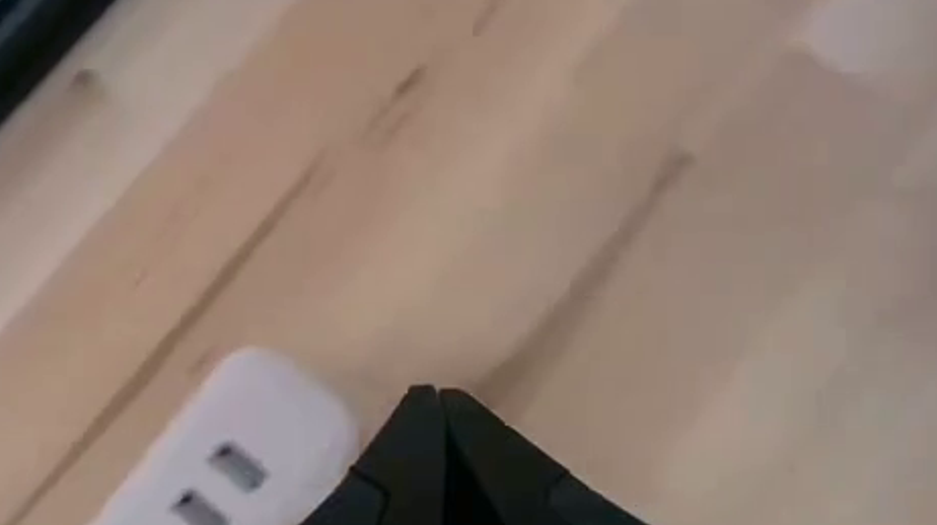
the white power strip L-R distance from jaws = Left by 0.047 m.
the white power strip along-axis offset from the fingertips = 0.062 m.
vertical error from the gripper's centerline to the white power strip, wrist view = Down by 0.047 m.
